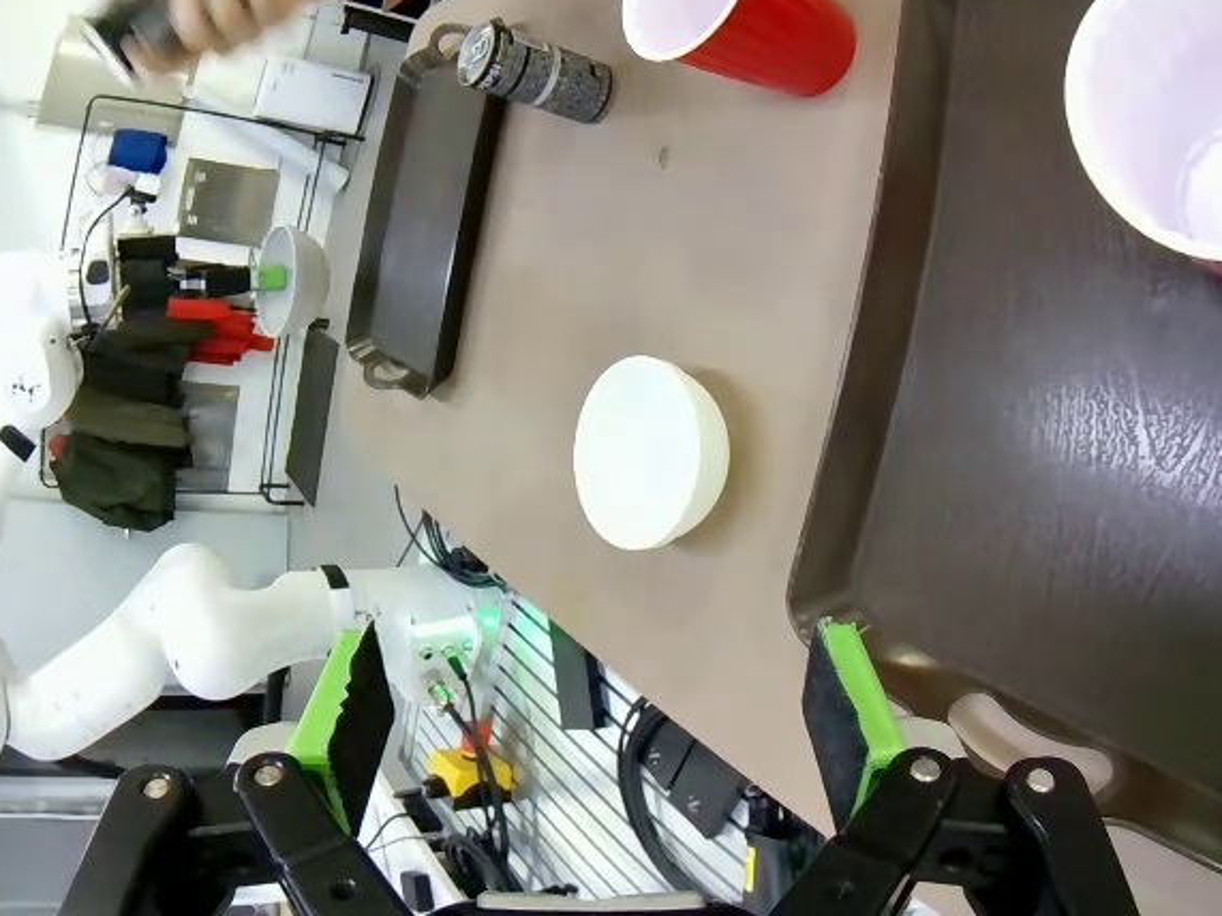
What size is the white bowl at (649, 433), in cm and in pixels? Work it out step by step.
True size ≈ 10.7 cm
Edge pixels: (651, 358), (651, 546)
Size in the image = 546 - 358 = 188 px
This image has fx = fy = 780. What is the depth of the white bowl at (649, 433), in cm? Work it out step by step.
Depth = focal length * true size / size in the image = 780 * 10.7 / 188 = 44.4 cm
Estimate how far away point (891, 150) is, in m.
0.337
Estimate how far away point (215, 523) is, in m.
3.890
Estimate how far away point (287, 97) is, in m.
3.566
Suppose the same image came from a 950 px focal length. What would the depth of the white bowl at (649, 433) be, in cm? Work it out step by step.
Depth = focal length * true size / size in the image = 950 * 10.7 / 188 = 54.1 cm
